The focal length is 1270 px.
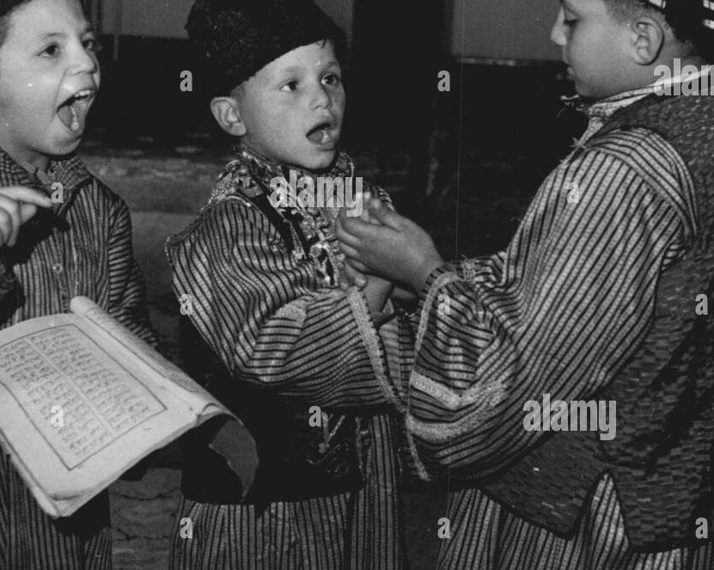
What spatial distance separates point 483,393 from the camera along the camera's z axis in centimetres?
167

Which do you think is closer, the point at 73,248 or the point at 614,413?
the point at 614,413

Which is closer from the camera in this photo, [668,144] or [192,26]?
[668,144]

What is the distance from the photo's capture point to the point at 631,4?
174 cm

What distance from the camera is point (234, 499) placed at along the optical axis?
2032mm

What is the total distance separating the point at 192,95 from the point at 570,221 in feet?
20.2

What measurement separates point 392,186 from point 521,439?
14.9ft

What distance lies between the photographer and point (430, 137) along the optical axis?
6974 millimetres

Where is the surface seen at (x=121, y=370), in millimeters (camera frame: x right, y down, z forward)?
(-327, 119, 1756)

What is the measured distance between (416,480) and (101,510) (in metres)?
0.53

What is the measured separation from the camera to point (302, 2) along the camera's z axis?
2.01 meters

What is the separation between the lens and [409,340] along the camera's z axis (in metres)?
1.86

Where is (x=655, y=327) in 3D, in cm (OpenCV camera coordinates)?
(39, 6, 169)

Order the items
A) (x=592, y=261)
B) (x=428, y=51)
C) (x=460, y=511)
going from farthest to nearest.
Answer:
(x=428, y=51)
(x=460, y=511)
(x=592, y=261)

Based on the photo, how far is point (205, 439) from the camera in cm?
194

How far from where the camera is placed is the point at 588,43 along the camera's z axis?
5.79 ft

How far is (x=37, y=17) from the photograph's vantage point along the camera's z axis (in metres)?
2.00

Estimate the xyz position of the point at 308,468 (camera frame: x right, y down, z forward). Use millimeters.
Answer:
(-79, 292, 2035)

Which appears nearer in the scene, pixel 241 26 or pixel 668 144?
pixel 668 144

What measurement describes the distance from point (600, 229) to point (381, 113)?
5.78m

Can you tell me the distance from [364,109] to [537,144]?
43.6 inches

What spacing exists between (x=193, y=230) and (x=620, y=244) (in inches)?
25.8

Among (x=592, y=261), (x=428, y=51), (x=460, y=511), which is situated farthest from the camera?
(x=428, y=51)
